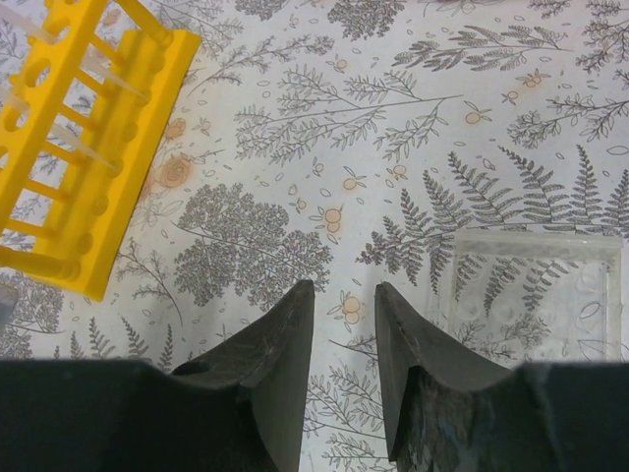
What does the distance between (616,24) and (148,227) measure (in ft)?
1.136

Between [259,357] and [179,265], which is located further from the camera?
[179,265]

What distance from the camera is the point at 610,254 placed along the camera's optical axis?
8.25 inches

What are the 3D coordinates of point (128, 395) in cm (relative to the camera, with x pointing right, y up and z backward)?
(-1.4, -1.2, -3.3)

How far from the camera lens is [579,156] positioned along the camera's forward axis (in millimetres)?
231

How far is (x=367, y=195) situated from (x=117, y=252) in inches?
7.99

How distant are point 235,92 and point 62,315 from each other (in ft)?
0.725

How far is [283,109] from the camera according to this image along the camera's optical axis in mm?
320

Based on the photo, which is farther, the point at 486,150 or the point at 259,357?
the point at 486,150

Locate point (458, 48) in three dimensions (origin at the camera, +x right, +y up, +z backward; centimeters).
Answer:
(9.7, 12.6, -28.0)

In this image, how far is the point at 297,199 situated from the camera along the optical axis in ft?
0.964

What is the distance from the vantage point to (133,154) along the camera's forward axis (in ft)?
1.133

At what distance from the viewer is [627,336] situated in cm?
19.9

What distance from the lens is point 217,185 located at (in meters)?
0.323

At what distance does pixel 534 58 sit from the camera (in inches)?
10.14

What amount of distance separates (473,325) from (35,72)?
0.321 m

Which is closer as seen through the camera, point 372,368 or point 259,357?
point 259,357

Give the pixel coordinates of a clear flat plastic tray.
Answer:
(535,290)
